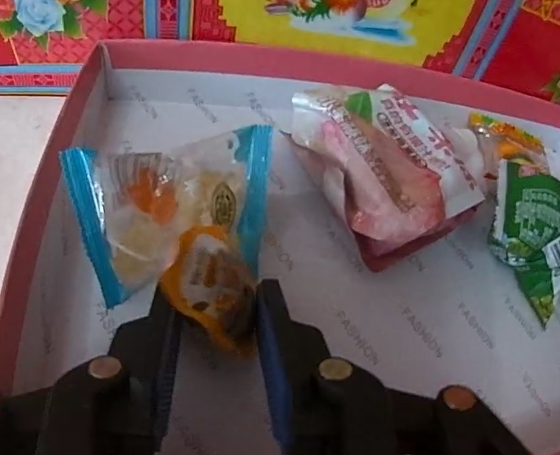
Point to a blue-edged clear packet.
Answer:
[159, 210]

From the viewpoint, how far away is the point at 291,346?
9.3 centimetres

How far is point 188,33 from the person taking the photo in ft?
0.502

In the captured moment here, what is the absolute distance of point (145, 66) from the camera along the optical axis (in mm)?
156

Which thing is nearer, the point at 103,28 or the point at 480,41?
the point at 103,28

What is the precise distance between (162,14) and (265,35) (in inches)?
1.74

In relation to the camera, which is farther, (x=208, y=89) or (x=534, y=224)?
(x=208, y=89)

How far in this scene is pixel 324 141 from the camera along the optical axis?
0.141m

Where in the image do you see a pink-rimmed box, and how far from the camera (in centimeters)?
(31, 210), 10.3 centimeters

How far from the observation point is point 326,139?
14.1cm

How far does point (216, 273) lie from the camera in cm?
11.1

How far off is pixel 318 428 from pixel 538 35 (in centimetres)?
20.1

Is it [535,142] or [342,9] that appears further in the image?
[535,142]

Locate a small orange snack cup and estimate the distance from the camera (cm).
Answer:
[216,290], 11.0 cm

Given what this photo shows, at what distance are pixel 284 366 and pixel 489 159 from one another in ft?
0.491

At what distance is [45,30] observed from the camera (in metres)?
0.139

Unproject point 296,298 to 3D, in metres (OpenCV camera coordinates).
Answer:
(0.006, 0.024, 0.138)

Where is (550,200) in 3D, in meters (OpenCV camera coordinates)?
(0.106, -0.007, 0.135)

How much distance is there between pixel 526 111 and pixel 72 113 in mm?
231

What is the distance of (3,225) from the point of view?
128 mm
